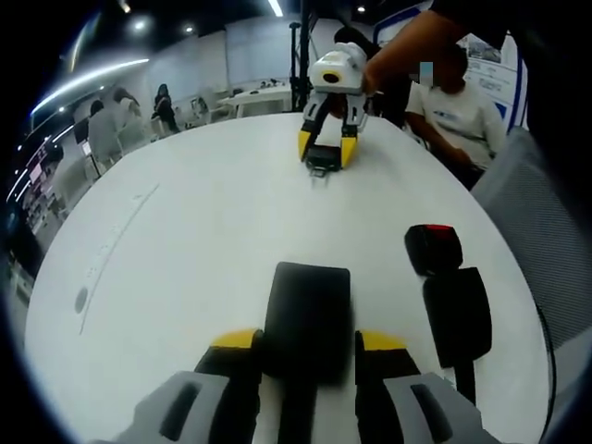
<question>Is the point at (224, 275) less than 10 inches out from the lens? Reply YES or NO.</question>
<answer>YES</answer>
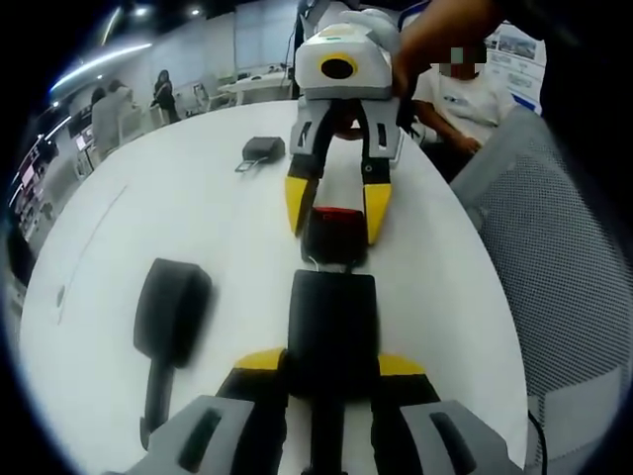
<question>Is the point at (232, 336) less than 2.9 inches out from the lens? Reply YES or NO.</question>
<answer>NO</answer>
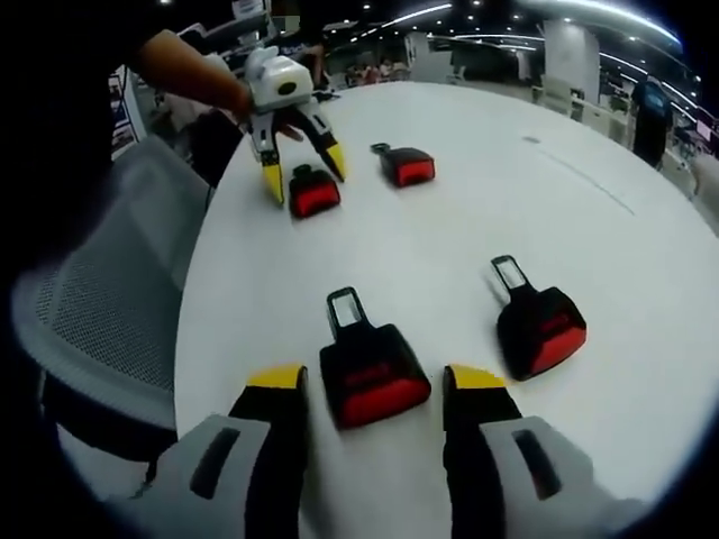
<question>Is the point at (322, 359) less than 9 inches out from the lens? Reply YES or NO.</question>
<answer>YES</answer>
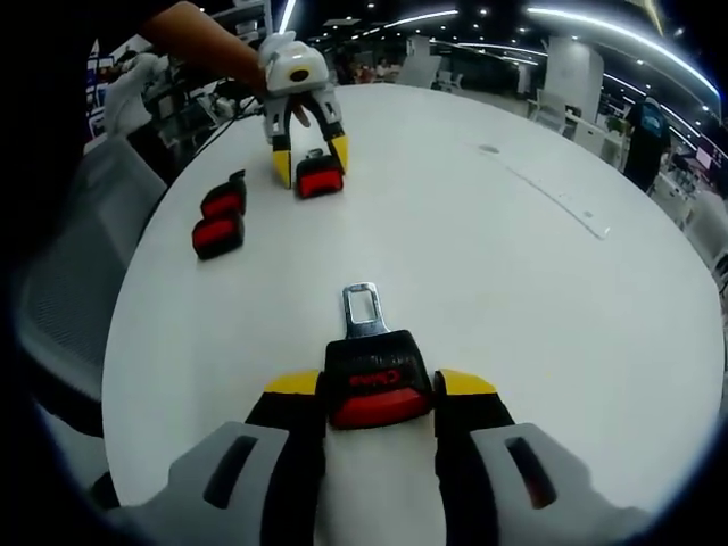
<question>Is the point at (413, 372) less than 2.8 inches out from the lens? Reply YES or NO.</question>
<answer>NO</answer>
